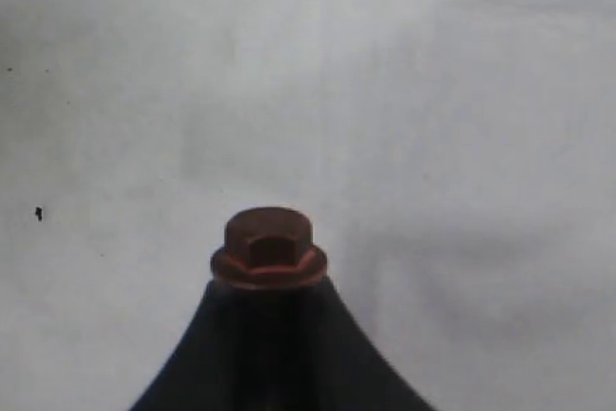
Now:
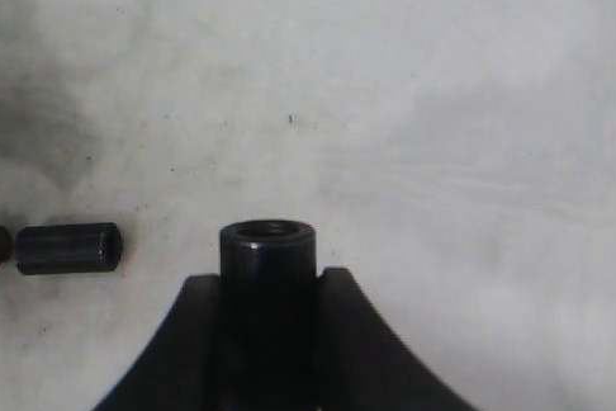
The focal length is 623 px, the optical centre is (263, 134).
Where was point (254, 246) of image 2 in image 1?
moved
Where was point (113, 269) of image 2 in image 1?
out of view
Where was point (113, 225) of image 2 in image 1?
out of view
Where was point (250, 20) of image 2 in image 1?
out of view
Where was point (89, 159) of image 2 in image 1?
out of view
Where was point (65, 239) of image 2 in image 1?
out of view
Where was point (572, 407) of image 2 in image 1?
[375, 245]
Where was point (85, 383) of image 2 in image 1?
out of view
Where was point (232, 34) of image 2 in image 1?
out of view
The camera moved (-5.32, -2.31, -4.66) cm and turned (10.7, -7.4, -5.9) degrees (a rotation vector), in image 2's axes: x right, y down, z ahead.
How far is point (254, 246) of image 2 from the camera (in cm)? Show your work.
Match in image 1: it moved, so can't triangulate
Depth by eye ~ 10.5 cm
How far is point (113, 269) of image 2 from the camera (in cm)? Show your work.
Match in image 1: out of view, so can't triangulate
Depth by eye ~ 22.1 cm
